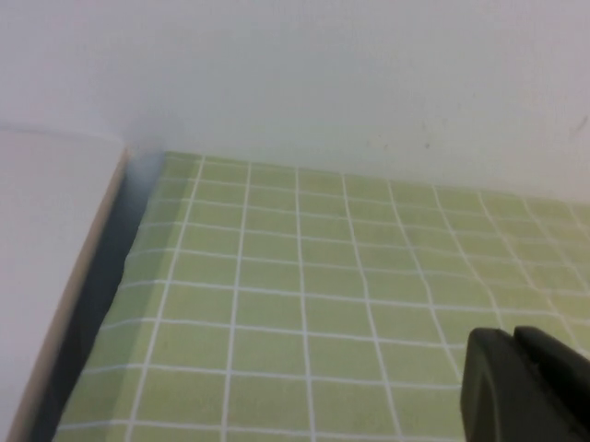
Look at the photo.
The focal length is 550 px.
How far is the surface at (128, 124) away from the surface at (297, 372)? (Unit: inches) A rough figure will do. 14 inches.
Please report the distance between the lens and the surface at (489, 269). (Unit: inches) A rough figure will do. 19 inches.
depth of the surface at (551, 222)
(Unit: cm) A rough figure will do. 58 centimetres.
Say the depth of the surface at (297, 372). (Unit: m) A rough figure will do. 0.35 metres.
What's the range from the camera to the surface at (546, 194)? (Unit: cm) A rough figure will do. 63 centimetres.
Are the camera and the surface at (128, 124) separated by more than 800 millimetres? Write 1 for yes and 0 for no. 0
